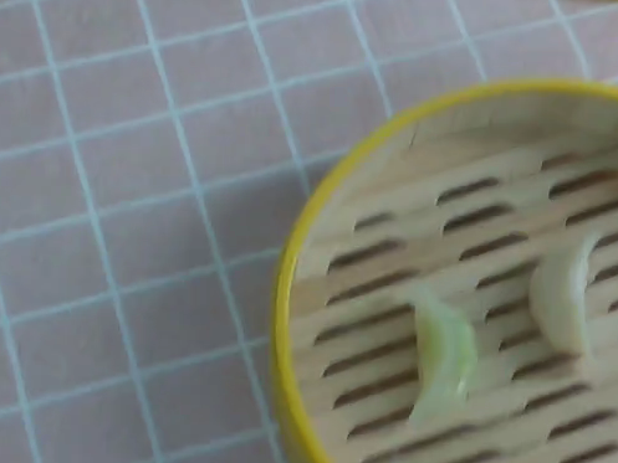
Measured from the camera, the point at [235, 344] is 49 centimetres away.
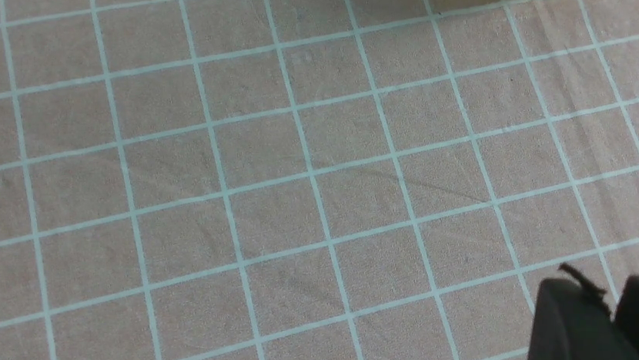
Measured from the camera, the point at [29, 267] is 36 centimetres away.
